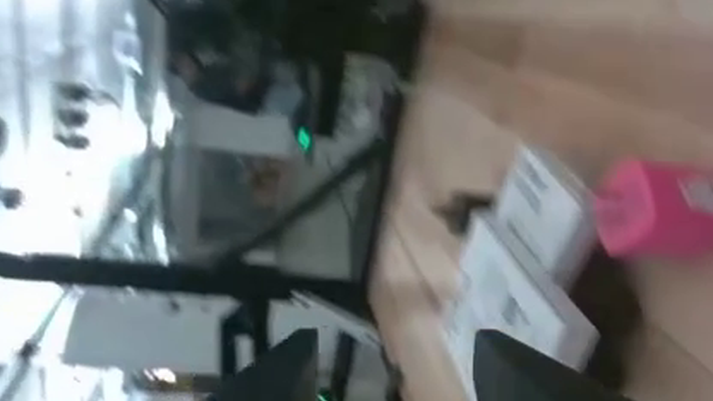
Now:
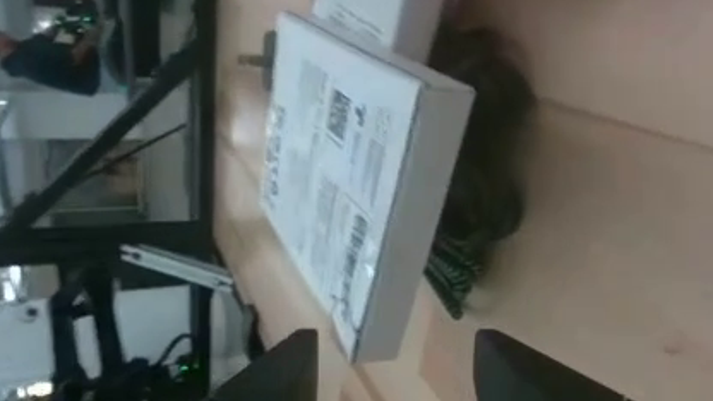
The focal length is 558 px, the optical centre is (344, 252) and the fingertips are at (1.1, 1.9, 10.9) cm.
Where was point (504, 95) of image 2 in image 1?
[620, 328]
